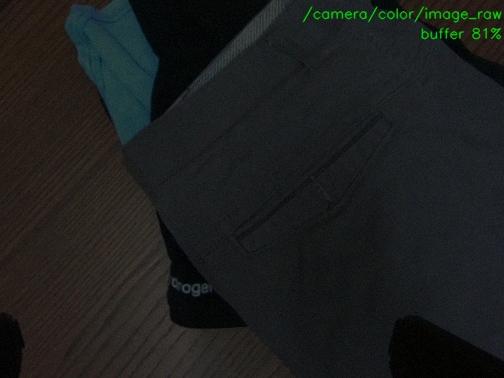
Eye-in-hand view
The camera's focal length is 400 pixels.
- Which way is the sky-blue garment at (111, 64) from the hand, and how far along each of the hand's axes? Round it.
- 3in left, then 1in up, then 10in forward
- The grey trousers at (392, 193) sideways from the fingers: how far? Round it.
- 5in right
